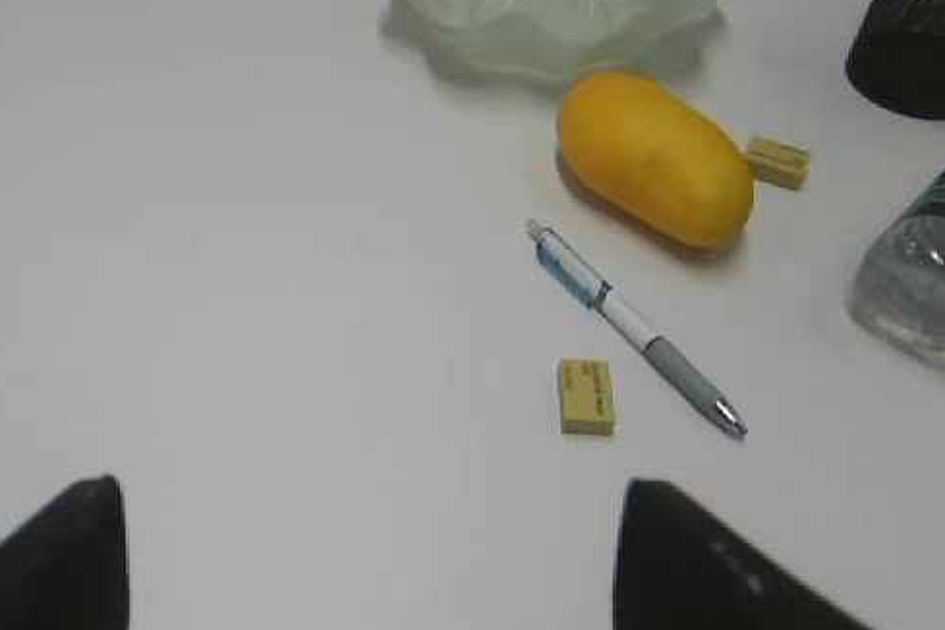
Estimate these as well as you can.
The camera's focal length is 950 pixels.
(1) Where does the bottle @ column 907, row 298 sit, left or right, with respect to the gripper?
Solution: right
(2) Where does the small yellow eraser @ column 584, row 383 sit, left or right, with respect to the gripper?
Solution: right
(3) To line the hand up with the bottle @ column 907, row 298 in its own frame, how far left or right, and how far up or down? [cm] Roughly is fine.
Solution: right: 24cm and down: 8cm
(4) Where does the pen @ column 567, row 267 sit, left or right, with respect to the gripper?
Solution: right
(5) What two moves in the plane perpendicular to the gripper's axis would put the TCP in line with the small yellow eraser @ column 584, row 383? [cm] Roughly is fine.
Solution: right: 10cm and down: 11cm
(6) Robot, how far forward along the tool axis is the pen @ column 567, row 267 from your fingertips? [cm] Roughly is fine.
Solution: around 34cm
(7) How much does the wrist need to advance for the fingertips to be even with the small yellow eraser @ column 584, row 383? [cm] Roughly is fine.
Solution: around 27cm
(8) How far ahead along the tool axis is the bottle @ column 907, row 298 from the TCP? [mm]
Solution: around 295mm
